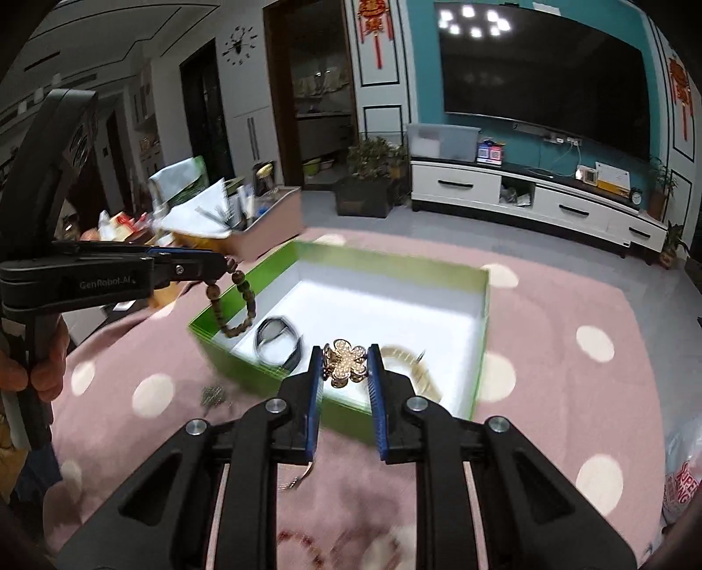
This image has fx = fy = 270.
front-most of the point at (192, 172), the point at (156, 253): the point at (156, 253)
front-most of the point at (497, 342), the point at (405, 95): the point at (497, 342)
the point at (447, 223) observed depth: 1.66 m
estimated 3D distance, the point at (558, 144) to the point at (447, 223): 1.09 m
camera-to-point at (369, 182) distance: 1.79 m
the point at (558, 144) distance from viewpoint: 1.27 m
